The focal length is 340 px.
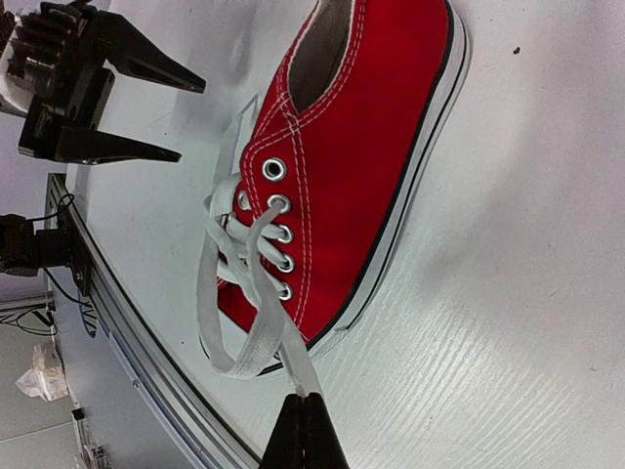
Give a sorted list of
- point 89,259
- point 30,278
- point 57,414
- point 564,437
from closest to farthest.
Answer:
point 564,437 < point 89,259 < point 30,278 < point 57,414

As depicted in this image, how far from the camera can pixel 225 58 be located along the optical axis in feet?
0.791

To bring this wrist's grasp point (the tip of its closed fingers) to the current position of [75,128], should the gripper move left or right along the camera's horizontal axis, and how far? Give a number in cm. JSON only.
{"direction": "left", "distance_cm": 13.5}

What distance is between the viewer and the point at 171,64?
18.3 cm

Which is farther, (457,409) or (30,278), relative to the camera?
(30,278)

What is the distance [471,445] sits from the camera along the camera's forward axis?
144mm

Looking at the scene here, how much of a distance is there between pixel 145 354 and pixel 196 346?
3.89 inches

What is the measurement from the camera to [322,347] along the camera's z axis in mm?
187

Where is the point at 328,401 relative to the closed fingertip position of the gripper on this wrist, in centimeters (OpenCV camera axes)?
(1.3, 5.6, 10.5)

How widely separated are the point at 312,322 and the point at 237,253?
0.050 m

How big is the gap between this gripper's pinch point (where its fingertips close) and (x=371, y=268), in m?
0.076

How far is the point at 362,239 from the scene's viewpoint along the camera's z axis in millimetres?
143

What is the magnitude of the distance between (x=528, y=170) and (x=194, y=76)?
19.9 centimetres

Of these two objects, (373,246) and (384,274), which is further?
(384,274)

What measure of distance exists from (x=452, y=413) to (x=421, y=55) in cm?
17.4

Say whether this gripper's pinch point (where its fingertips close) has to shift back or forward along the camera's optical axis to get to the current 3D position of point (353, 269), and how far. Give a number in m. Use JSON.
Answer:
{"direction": "forward", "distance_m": 0.055}

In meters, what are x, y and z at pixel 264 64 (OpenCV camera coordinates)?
(-0.029, -0.120, 0.216)

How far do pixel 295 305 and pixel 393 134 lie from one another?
0.302 ft

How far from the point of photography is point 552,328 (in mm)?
122

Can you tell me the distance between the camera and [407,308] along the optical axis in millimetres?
166

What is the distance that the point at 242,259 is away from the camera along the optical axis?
0.161 metres

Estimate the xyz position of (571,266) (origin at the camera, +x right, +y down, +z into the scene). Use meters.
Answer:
(0.118, 0.014, 0.116)

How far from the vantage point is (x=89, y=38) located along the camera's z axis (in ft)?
0.484

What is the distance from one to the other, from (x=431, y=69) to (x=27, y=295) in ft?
2.881

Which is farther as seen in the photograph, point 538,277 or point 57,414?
point 57,414

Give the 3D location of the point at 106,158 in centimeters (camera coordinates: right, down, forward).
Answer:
(-12.0, -4.6, 17.7)

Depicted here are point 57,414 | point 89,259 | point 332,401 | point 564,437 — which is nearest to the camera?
point 564,437
